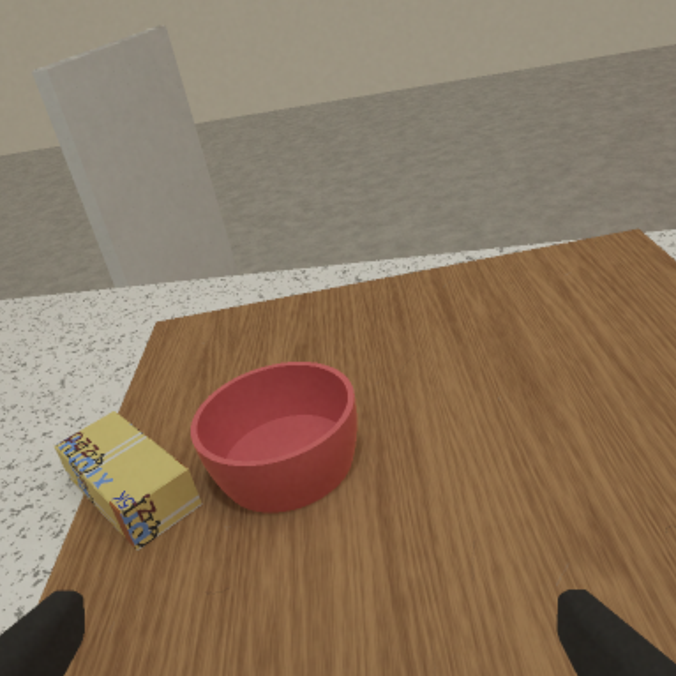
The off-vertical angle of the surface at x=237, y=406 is 9 degrees.
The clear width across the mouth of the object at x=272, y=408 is 7.2 cm.
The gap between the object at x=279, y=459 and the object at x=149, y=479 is 0.7 cm.
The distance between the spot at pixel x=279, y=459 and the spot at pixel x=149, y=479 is 6.6 cm.
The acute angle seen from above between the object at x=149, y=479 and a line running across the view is 48 degrees.
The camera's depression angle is 30 degrees.
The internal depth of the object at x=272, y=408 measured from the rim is 2.8 cm.
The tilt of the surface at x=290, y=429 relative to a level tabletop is 0 degrees.
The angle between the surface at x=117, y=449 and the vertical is 90 degrees.
